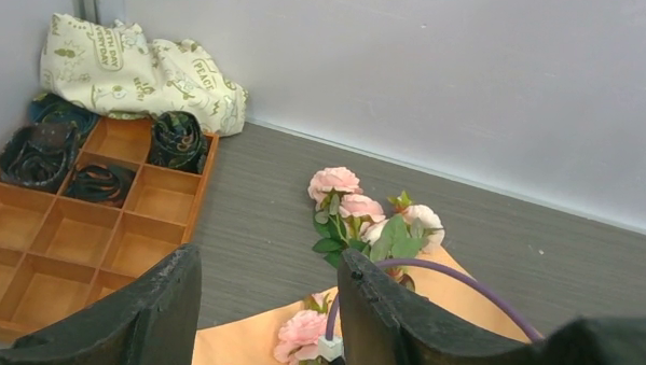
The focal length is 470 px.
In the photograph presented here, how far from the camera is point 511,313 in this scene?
22.82 inches

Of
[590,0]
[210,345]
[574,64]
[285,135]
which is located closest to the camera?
[210,345]

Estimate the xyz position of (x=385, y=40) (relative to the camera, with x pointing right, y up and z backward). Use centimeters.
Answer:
(8.7, 20.3, -68.8)

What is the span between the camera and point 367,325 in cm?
9.9

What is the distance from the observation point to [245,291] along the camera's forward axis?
587 millimetres

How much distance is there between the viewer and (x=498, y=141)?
79.1 cm

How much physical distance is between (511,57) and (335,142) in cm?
29.3

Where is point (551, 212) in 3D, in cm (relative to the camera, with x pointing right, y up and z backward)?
(39.0, -5.3, -84.0)

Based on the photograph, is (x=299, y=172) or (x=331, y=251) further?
(x=299, y=172)

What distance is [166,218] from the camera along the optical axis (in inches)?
23.84

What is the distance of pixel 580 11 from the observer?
634 millimetres

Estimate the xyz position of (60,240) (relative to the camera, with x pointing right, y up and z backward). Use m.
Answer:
(-0.326, -0.072, -0.545)

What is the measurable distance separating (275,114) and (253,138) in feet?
0.202

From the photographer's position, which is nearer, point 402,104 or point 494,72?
point 494,72

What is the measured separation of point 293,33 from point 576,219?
22.68 inches

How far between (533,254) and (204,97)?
22.21 inches

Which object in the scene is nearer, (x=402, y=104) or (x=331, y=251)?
(x=331, y=251)

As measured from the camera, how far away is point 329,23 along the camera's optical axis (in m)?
0.678

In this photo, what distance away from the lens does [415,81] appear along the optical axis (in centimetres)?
72.9

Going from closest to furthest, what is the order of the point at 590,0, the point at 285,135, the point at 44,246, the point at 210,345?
the point at 210,345, the point at 44,246, the point at 590,0, the point at 285,135

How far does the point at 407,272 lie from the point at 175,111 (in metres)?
0.394

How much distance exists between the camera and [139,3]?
682 millimetres

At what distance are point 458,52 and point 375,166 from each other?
8.63 inches
